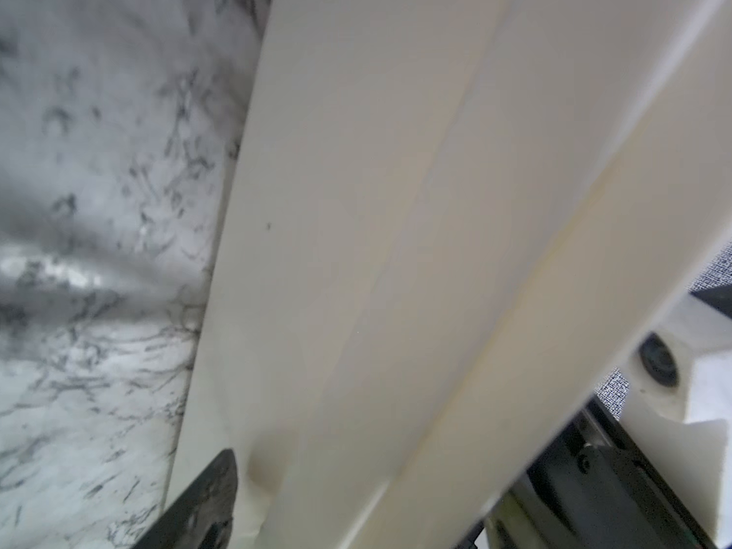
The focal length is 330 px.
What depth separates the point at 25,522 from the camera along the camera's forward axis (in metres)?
0.10

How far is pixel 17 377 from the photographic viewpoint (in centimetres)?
7.8

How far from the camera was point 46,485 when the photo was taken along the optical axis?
0.325 feet

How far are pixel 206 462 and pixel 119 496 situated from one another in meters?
0.05

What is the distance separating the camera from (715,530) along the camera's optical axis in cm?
12.0

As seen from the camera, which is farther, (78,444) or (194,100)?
(78,444)

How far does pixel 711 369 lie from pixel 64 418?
0.20 metres

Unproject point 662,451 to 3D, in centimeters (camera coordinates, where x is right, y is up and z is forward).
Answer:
(12.0, -6.7, 13.8)

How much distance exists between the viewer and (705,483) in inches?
4.89

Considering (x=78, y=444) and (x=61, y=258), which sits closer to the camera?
(x=61, y=258)

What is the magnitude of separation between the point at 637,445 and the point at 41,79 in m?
0.22

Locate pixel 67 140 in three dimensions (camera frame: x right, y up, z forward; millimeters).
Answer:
(-61, 25, 64)

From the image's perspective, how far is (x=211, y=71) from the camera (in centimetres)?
7.5

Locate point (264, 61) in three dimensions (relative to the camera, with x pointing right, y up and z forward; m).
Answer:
(-0.025, 0.049, 0.080)

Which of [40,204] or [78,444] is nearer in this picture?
[40,204]

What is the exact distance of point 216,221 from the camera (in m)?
0.10

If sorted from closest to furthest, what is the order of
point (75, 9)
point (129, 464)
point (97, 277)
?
point (75, 9)
point (97, 277)
point (129, 464)

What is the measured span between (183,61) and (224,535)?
0.11 metres

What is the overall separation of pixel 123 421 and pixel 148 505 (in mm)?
58

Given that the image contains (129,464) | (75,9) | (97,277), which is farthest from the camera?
(129,464)

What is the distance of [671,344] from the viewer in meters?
0.11

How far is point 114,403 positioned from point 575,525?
0.19m

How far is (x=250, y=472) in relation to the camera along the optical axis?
98 millimetres
